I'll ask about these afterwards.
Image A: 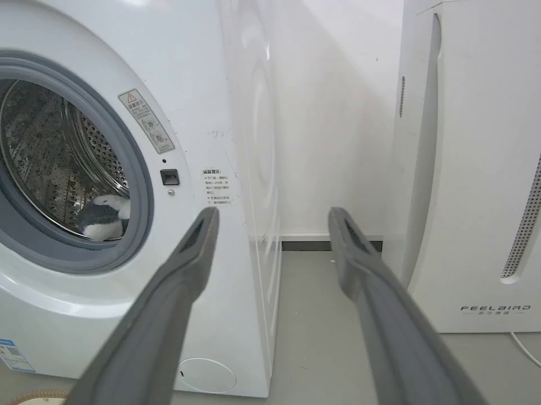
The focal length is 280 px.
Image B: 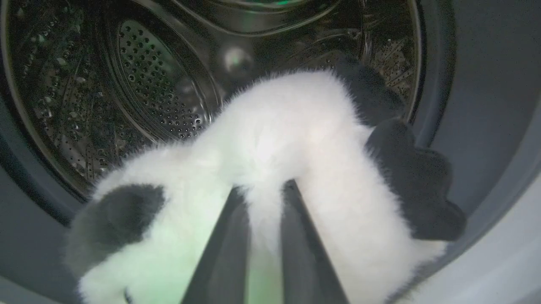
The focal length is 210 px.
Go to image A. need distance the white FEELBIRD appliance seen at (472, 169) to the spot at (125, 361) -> Approximately 54.4cm.
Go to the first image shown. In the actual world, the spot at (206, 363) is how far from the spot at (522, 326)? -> Roughly 69.3cm in a straight line.
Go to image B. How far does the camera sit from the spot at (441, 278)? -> I'd estimate 15.4cm.
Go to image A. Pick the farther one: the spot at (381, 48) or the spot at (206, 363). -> It's the spot at (381, 48).
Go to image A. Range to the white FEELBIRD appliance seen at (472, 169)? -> Approximately 45.2cm.
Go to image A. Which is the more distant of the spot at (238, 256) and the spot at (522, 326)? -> The spot at (522, 326), by depth.
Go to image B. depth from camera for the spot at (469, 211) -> 11.4cm or so.
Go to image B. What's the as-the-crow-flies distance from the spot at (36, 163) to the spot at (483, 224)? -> 31.3cm or so.
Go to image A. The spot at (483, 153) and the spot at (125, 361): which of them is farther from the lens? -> The spot at (483, 153) is farther.
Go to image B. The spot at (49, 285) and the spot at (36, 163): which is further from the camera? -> Looks like the spot at (36, 163).
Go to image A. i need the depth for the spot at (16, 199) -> About 49.7cm from the camera.
